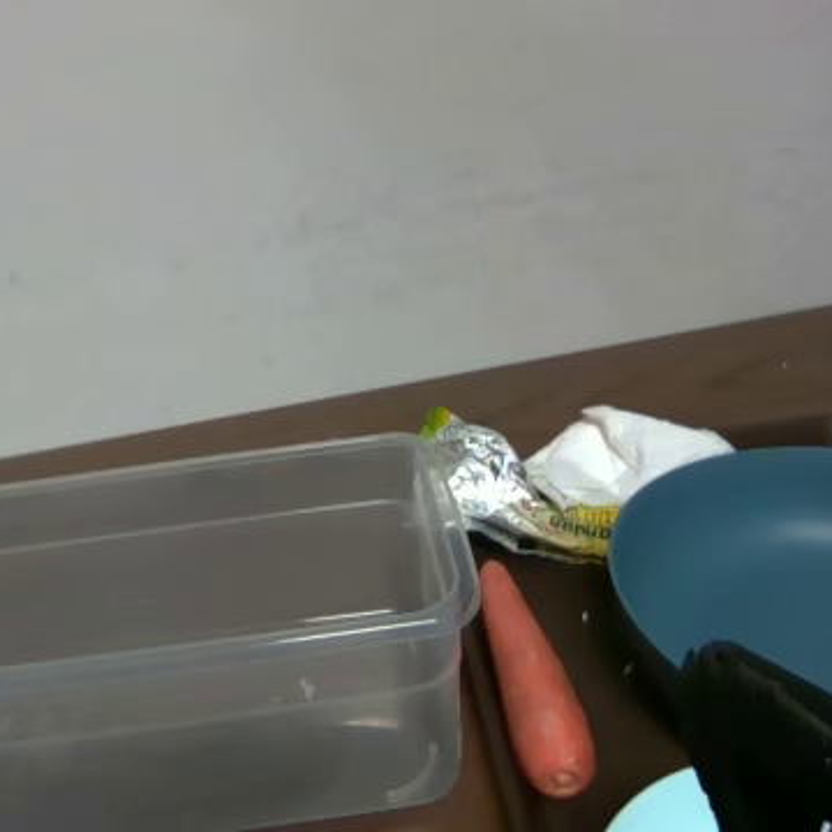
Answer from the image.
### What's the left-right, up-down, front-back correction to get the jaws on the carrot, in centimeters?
right: 8.1; down: 15.0; forward: 13.4

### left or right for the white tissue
right

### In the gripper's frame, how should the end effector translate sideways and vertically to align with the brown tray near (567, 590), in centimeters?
right: 11.9; down: 17.0

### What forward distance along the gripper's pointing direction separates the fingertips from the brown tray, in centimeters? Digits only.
22.7

